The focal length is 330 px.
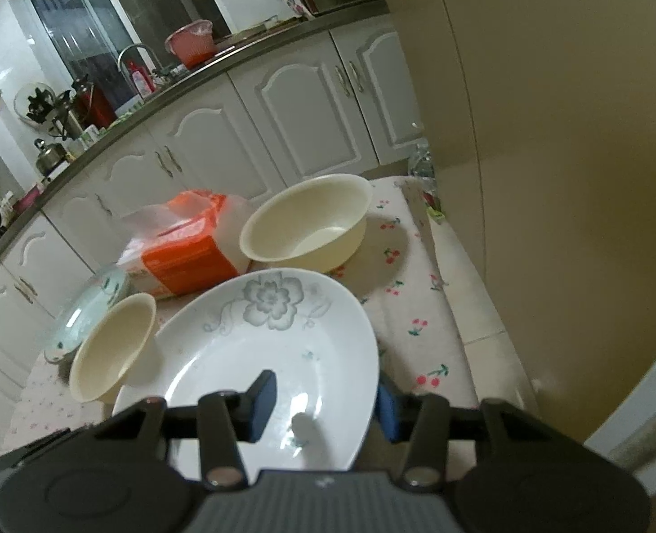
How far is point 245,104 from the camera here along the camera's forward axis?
1110mm

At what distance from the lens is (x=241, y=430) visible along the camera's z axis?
0.088 metres

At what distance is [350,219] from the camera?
29.4 cm

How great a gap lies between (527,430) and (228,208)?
10.81 inches

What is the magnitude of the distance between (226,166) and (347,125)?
496 millimetres

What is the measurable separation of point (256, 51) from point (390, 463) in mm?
1233

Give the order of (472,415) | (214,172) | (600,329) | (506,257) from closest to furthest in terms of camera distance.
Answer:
(472,415) → (600,329) → (506,257) → (214,172)

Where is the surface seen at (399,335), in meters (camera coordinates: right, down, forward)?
(0.043, 0.040, 0.193)

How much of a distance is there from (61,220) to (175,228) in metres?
1.533

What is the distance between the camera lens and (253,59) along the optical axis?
1010mm

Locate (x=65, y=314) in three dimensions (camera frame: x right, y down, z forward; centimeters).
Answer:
(-42.2, 6.4, 41.6)

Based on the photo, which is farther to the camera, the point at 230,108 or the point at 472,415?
the point at 230,108

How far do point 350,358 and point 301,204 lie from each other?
0.185 m

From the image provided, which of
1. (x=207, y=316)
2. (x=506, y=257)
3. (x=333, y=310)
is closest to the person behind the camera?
(x=333, y=310)

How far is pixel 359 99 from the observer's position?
1.139 m

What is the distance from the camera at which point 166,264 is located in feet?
0.910

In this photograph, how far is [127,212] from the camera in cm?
130.8

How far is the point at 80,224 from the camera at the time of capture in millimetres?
1299

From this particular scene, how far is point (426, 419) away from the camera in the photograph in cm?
7.5

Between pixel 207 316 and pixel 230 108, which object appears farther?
pixel 230 108

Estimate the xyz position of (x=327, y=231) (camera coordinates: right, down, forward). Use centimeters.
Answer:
(0.0, -3.2, 30.6)

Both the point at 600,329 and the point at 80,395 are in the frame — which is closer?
the point at 80,395

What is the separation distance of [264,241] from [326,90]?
3.414ft
